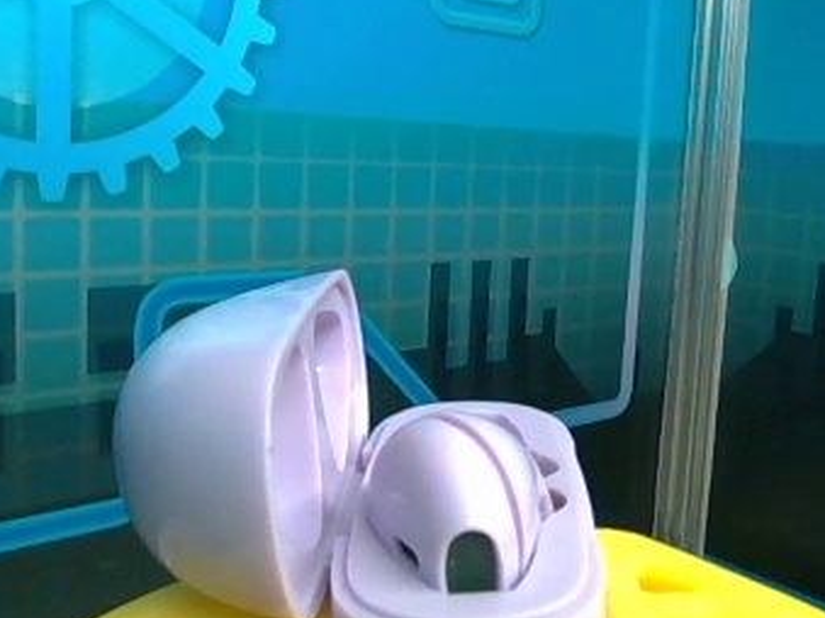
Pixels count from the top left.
estimated width of the domed lid = 20 mm
the domed lid observed depth = 65 mm
